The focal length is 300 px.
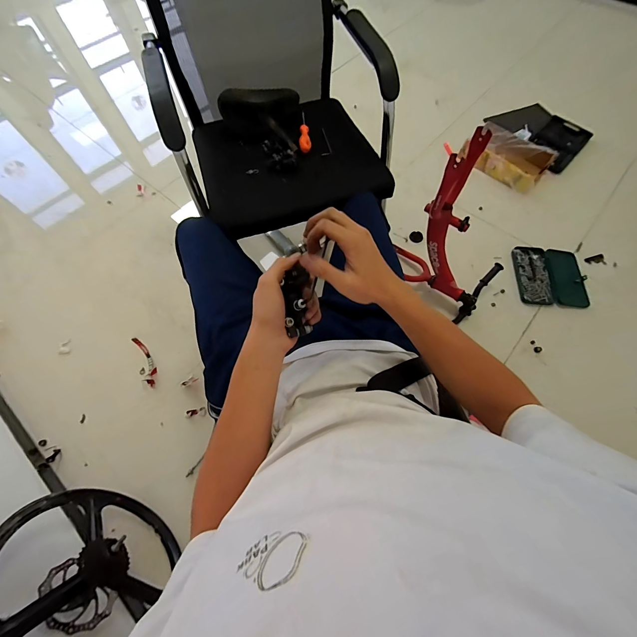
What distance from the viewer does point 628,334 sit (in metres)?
1.060

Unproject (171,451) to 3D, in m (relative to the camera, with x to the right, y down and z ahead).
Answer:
(-0.450, 0.407, 0.929)

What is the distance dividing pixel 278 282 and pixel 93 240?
1.307 m

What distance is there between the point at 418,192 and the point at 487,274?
0.497 meters

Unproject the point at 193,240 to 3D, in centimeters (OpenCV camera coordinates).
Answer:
(-24.8, -15.4, 60.1)

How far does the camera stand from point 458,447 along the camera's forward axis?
291 millimetres

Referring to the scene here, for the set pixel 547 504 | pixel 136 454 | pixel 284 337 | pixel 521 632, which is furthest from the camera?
pixel 136 454

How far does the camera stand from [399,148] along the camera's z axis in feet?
5.005

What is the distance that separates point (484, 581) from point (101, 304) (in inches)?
52.03

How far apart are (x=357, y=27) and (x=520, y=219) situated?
3.581ft

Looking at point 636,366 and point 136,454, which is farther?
point 636,366

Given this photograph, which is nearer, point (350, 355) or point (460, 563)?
point (460, 563)

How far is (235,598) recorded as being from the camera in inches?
7.38

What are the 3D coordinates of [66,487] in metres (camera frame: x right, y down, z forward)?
(-0.725, 0.485, 0.871)

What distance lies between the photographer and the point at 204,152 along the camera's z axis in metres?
0.847

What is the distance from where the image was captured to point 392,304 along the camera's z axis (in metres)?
0.373

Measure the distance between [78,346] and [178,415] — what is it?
0.474m

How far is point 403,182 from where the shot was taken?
138.8cm

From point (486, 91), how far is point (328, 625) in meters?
2.245

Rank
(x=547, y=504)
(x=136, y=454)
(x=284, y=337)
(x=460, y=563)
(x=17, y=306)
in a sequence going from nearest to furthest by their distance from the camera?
(x=460, y=563) < (x=547, y=504) < (x=284, y=337) < (x=136, y=454) < (x=17, y=306)

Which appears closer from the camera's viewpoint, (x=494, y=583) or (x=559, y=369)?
(x=494, y=583)

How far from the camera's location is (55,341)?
1.082 metres

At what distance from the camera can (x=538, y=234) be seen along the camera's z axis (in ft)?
4.524
